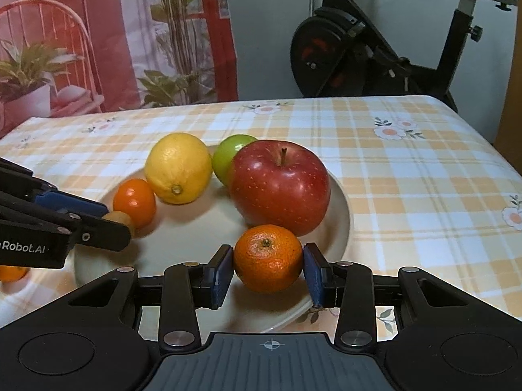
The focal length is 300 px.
<question>does moving the mandarin @ (267, 257) to the exercise bike @ (383, 59) mean bringing it closer to the camera or farther from the camera?</question>
<answer>farther</answer>
<question>Tell me: is the mandarin @ (267, 257) closer to or farther from the camera than the small orange @ (134, 197)?</question>
<answer>closer</answer>
<question>To reach the mandarin @ (267, 257) in this image, which way should the exercise bike @ (383, 59) go vertically?</question>
<answer>down</answer>
<question>Which way does the small orange @ (134, 197) have to go in the picture to reach the mandarin @ (267, 257)? Up or down?</question>
<answer>down</answer>
<question>Keeping the small orange @ (134, 197) where it is, which way must the exercise bike @ (383, 59) be moved to reach it, right or left?</question>
<answer>left</answer>
<question>Moving the exercise bike @ (383, 59) toward the lemon @ (179, 167): up or down, as seen in the picture?</question>
<answer>down</answer>
